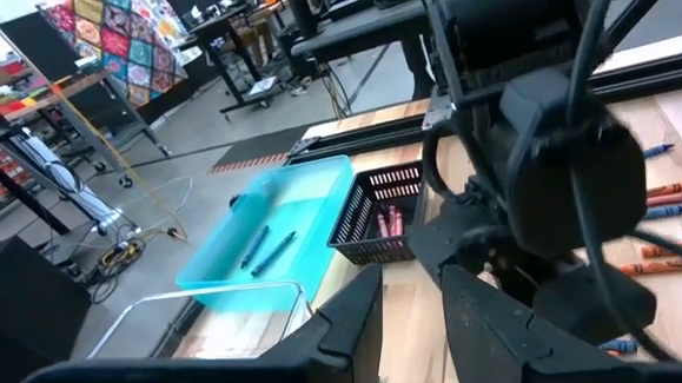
- am i left of the orange crayon at pixel (670, 265)
A: Yes B: No
- A
- Compute the distance between the fingertips and the longer blue crayon at pixel (656, 212).
A: 8.7 inches B: 15.4 inches
- B
- how far forward along the approach axis is the orange crayon at pixel (670, 265) relative to the finger tips
A: 8.2 inches B: 4.0 inches
- A
